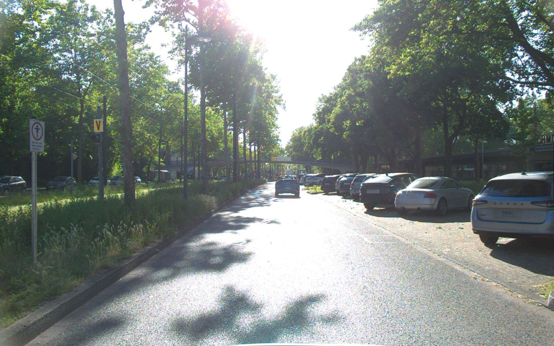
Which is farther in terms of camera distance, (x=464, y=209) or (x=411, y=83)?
(x=411, y=83)

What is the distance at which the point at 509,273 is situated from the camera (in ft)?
24.2

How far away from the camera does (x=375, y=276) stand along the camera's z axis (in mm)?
7234

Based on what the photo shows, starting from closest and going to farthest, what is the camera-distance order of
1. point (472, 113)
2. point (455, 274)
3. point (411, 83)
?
1. point (455, 274)
2. point (411, 83)
3. point (472, 113)

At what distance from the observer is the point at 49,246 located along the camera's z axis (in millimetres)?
6916

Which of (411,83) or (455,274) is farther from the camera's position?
(411,83)

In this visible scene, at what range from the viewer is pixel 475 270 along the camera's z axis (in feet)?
25.4

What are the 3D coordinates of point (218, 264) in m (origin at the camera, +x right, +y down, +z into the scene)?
(-1.10, 1.57, 8.13)

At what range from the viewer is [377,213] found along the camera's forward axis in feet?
61.9

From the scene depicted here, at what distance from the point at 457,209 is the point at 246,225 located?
7242 mm

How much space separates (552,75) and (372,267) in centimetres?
2360

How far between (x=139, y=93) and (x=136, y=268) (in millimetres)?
42092

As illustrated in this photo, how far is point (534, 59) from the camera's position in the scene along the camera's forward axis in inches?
859

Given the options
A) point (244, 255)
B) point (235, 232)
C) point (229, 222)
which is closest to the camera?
point (244, 255)

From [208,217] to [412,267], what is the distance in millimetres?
9548

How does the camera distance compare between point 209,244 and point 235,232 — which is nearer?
point 209,244

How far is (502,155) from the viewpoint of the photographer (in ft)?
167

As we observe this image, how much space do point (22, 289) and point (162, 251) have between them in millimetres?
3769

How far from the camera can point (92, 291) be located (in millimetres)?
5632

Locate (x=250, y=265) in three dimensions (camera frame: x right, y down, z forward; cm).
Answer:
(-53, 157, 804)

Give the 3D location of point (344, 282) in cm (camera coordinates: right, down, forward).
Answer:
(91, 154, 670)

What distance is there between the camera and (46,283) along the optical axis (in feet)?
18.8

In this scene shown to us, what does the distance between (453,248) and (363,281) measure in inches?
150
